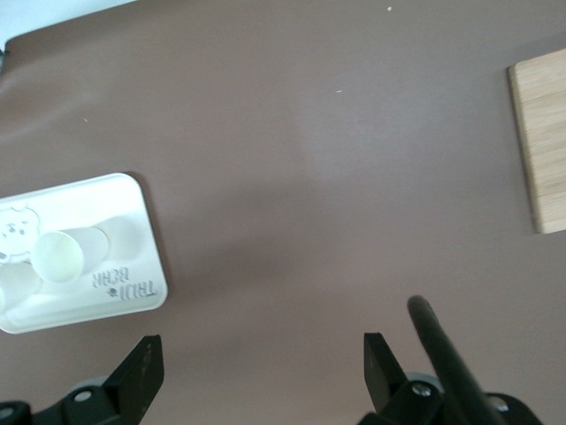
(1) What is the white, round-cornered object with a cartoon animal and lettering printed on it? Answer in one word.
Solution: Tray
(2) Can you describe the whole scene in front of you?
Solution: I see a plain brownish-grey surface with a white printed tray holding small white cups at the left edge. A light wooden board is partly visible on the right, and part of a white object shows at the top left. Black gripper parts reach in along the bottom.
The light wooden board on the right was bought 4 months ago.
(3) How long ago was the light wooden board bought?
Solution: 4 months ago
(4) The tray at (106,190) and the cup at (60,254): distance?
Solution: 0.114 m
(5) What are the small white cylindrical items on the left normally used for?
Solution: They look like small cups, which are normally used for holding drinks.
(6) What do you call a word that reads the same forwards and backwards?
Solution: A palindrome
